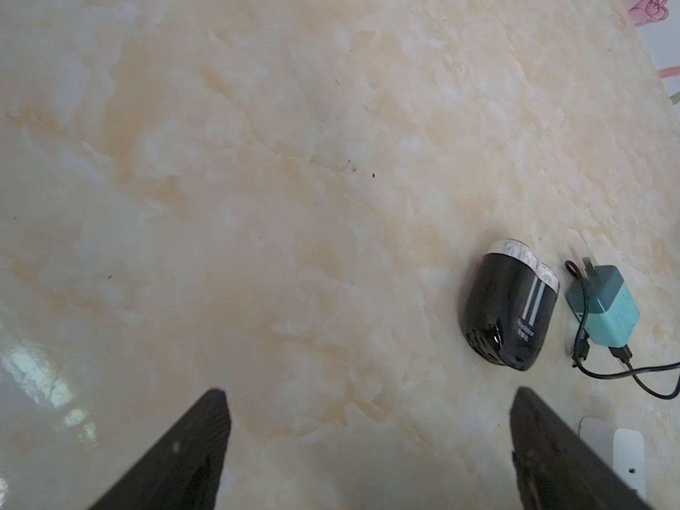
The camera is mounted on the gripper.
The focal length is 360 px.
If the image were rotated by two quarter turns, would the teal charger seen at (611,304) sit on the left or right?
left
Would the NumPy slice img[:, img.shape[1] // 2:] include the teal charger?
yes
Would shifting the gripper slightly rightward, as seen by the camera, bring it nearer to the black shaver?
yes
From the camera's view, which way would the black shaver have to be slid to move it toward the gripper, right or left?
left
